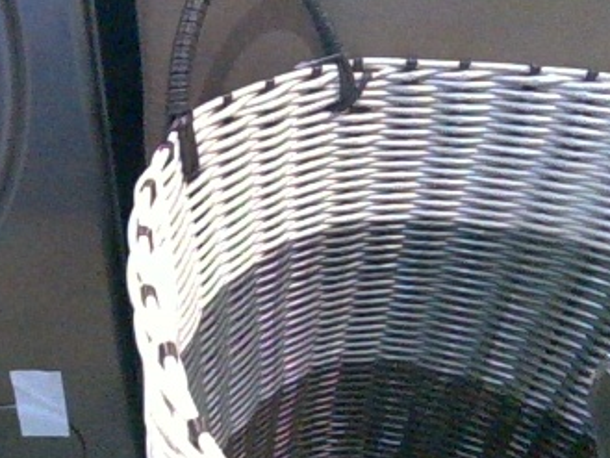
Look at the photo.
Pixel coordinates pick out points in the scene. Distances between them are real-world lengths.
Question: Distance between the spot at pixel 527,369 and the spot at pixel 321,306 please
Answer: 15.2 cm.

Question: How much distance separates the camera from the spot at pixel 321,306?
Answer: 45.2 cm.

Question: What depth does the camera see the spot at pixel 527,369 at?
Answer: 50.6 cm.

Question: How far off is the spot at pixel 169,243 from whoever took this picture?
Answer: 30.7 cm.

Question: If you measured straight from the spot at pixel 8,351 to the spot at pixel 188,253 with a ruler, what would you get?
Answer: 23.0 cm.

